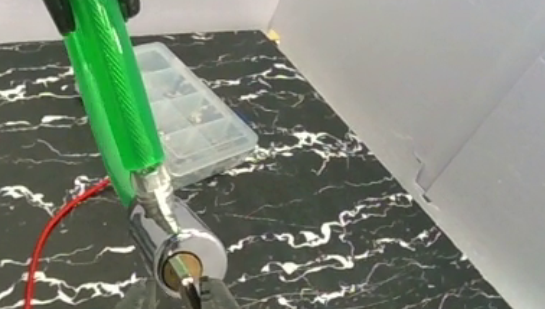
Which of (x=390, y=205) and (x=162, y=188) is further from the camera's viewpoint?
(x=390, y=205)

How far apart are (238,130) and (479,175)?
306 mm

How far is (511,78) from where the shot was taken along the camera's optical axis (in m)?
0.772

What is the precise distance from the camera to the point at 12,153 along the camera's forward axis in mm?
639

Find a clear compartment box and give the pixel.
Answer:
[195, 126]

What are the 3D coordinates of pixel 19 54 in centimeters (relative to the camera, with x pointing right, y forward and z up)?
(-31.9, 76.6, 12.7)

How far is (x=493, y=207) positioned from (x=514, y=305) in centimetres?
12.0

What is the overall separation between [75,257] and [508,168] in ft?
1.699

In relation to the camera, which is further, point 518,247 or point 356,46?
point 356,46

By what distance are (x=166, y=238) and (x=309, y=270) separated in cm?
53.4

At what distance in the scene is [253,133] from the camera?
0.763 m

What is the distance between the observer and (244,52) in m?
0.976

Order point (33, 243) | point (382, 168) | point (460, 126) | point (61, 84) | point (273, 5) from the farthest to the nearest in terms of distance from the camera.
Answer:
point (273, 5) > point (382, 168) > point (460, 126) > point (61, 84) > point (33, 243)

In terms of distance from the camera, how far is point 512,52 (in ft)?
2.526

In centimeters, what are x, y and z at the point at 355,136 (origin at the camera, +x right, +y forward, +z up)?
(11.4, 91.9, 2.4)

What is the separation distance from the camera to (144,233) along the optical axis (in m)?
0.170

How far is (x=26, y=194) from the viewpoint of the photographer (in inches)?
23.88

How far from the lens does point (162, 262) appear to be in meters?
0.163
